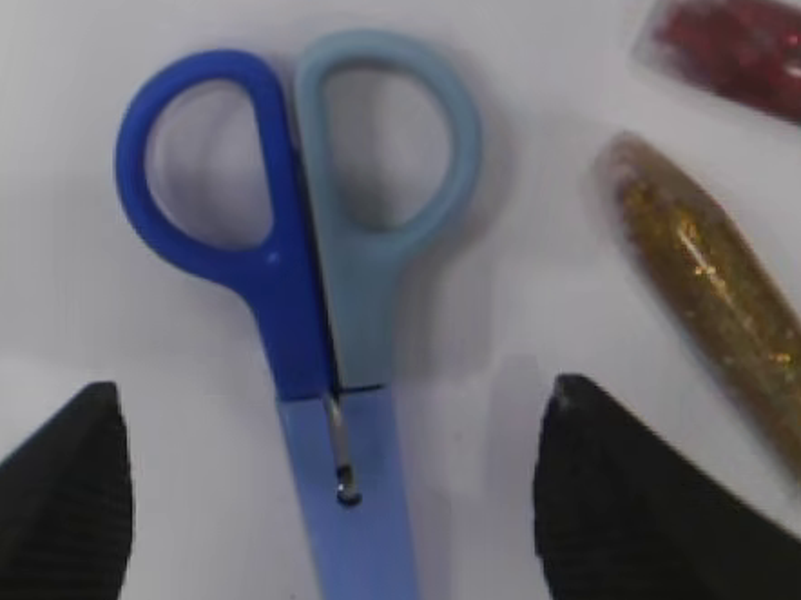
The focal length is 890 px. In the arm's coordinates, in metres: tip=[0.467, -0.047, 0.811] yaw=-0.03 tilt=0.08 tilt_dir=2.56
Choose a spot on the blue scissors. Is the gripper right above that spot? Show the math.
Blue scissors: pixel (307, 289)
Spot straight below the gripper: (334, 342)
Gap right in the picture ~ -0.004 m
Gap up in the picture ~ 0.009 m
Picture right, in the arm's axes = (cos(yaw), sin(yaw)) = (cos(-0.03), sin(-0.03)) = (1.000, -0.030)
Picture up, in the arm's axes = (-sin(yaw), cos(yaw)) = (0.030, 1.000)
Move = gap right * picture right + gap up * picture up = -0.004 * (1.000, -0.030) + 0.009 * (0.030, 1.000) = (-0.004, 0.009) m
Goal = tip + move = (0.467, -0.047) + (-0.004, 0.009) = (0.463, -0.038) m
Length of the move = sqrt((-0.004)**2 + 0.009**2) = 0.010 m
Lined up (within 0.02 m)? 0.010 < 0.02, so yes
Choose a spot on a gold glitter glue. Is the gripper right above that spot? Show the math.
Gold glitter glue: pixel (751, 343)
Spot straight below the gripper: (334, 342)
Gap right in the picture ~ 0.060 m
Gap up in the picture ~ 0.005 m
Picture right, in the arm's axes = (cos(yaw), sin(yaw)) = (cos(-0.03), sin(-0.03)) = (1.000, -0.030)
Picture up, in the arm's axes = (-sin(yaw), cos(yaw)) = (0.030, 1.000)
Move = gap right * picture right + gap up * picture up = 0.060 * (1.000, -0.030) + 0.005 * (0.030, 1.000) = (0.060, 0.003) m
Goal = tip + move = (0.467, -0.047) + (0.060, 0.003) = (0.527, -0.044) m
Length of the move = sqrt(0.060**2 + 0.003**2) = 0.060 m
Lined up (within 0.02 m)? 0.060 >= 0.02, so no
